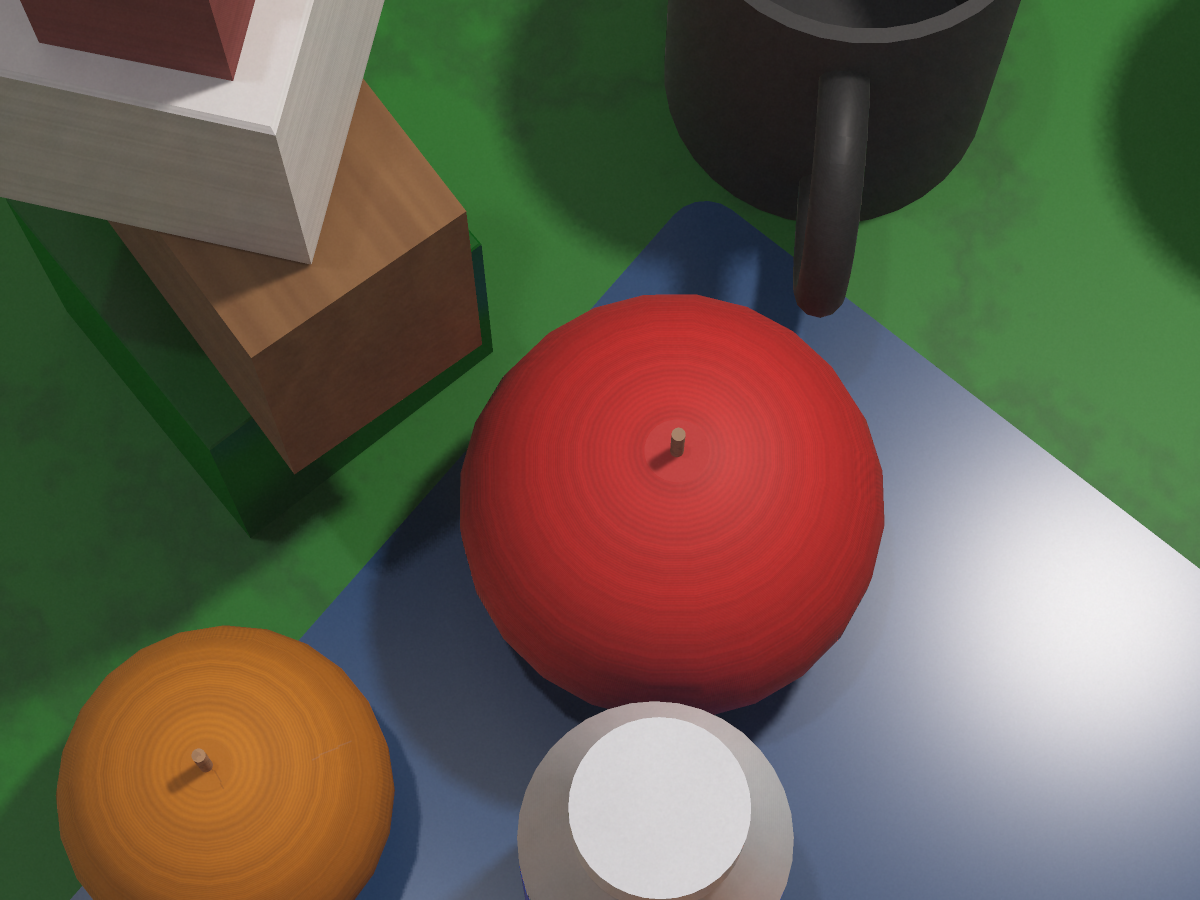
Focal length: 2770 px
Going straight from the point at x=16, y=571 to the mug near x=840, y=82 covers 8 inches.
The picture puts the bottle near x=655, y=812 at a depth of 18 inches.
The estimated distance from the bottle near x=655, y=812 to the point at x=625, y=381 is 4 inches.
